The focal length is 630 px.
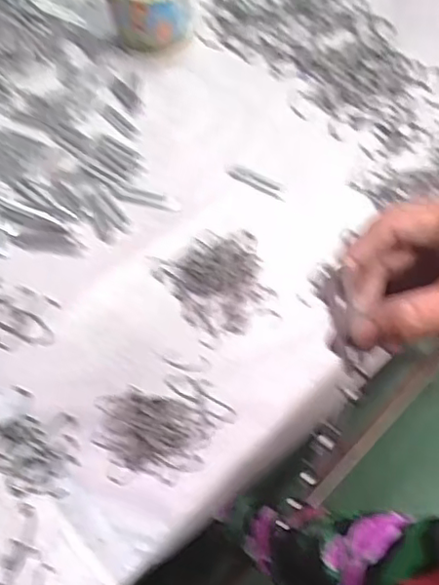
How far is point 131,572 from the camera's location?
0.412 metres

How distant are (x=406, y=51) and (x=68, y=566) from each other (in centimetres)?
60.0

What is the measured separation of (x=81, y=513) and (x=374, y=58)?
0.544 m

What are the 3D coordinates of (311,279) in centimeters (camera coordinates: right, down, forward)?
(7.8, -1.1, 53.4)

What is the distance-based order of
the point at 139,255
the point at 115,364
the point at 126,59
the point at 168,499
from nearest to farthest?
the point at 168,499 < the point at 115,364 < the point at 139,255 < the point at 126,59

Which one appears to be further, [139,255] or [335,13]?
[335,13]

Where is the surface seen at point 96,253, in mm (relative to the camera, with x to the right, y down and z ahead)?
(-109, -33, 560)

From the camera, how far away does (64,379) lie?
49.1 cm

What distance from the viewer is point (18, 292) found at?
0.537m

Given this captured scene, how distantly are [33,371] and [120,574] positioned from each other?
0.567 feet

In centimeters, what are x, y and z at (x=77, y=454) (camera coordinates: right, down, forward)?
(-10.5, 12.0, 45.5)

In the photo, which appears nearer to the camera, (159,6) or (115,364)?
(115,364)

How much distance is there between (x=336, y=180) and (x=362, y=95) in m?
0.124

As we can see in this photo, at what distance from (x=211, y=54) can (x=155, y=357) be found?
0.374 meters

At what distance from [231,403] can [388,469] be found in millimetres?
913

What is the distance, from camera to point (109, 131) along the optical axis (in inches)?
25.33

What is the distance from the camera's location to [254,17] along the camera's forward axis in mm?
736

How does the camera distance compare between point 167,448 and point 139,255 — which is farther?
point 139,255

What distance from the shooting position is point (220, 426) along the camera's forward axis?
465mm

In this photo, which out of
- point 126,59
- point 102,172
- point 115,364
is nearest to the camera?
point 115,364

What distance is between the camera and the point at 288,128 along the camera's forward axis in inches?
25.17

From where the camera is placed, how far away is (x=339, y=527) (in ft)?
2.219

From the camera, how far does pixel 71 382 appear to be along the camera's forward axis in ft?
1.601
